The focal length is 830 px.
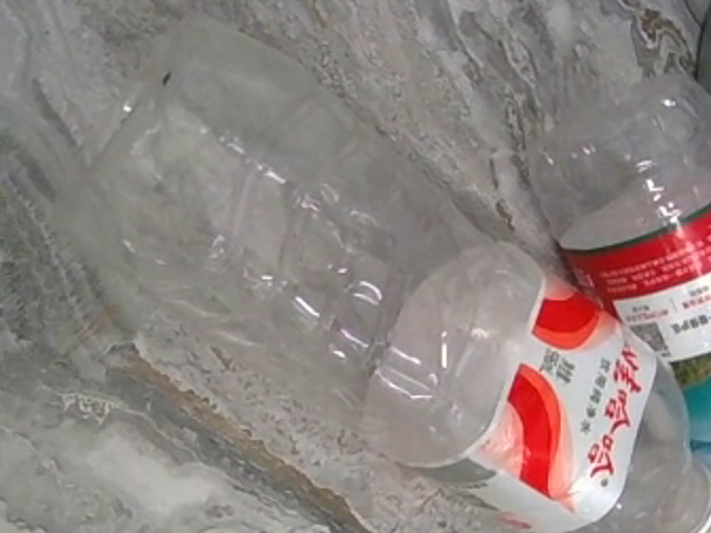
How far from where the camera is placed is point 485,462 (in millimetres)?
204

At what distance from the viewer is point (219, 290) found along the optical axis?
219 mm

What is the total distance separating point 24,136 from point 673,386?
0.186 m

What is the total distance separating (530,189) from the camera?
0.305 m

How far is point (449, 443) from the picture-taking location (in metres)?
0.199

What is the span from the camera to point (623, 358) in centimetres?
22.3

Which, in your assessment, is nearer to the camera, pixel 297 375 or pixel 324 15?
pixel 297 375

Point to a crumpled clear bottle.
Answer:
(259, 223)

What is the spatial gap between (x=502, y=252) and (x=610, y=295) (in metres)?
0.087

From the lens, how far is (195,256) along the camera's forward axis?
0.216 m

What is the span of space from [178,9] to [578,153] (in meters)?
0.134

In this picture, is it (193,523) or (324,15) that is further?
(324,15)

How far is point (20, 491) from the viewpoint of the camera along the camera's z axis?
0.187 m

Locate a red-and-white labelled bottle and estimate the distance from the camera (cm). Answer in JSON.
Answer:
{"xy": [555, 415], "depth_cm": 20.7}

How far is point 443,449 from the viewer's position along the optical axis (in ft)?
0.662

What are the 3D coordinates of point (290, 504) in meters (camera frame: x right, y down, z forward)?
(-0.018, 0.065, 0.226)

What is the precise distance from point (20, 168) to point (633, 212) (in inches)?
7.13

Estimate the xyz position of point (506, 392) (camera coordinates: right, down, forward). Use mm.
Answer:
(36, 30, 201)

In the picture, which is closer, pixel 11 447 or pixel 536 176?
pixel 11 447

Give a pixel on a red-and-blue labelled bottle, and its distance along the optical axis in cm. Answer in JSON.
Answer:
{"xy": [703, 318], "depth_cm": 26.3}
